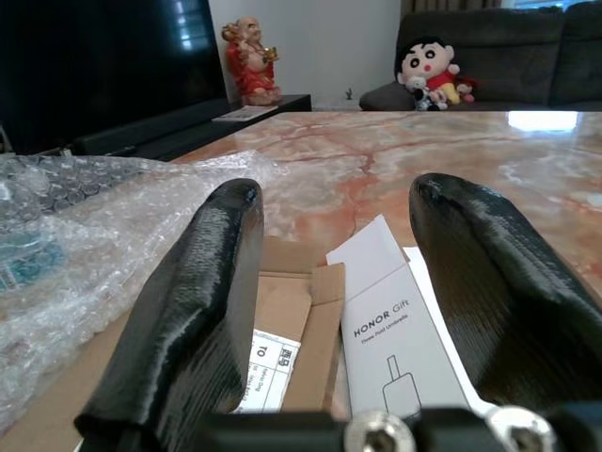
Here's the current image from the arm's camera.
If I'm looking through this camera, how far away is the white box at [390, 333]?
about 0.218 meters
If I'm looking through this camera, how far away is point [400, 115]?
about 0.790 meters
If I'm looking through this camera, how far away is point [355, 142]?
about 0.652 meters
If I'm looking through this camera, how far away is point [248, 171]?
about 0.300 meters
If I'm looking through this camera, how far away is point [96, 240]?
about 0.298 meters
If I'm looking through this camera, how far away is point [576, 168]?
about 0.457 meters
